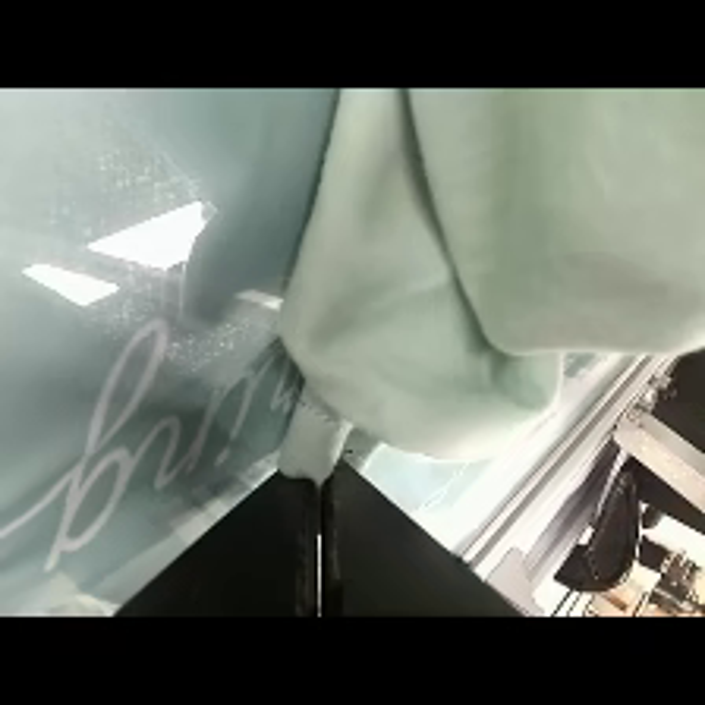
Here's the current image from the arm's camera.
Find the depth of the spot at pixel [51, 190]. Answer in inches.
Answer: The depth is 3.6 in.
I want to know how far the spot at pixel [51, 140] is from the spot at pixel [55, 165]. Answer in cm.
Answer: About 0.3 cm.
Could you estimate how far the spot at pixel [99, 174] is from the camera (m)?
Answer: Close to 0.096 m.
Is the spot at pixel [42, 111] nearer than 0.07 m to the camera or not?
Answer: No
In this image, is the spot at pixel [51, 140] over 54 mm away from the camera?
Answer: Yes
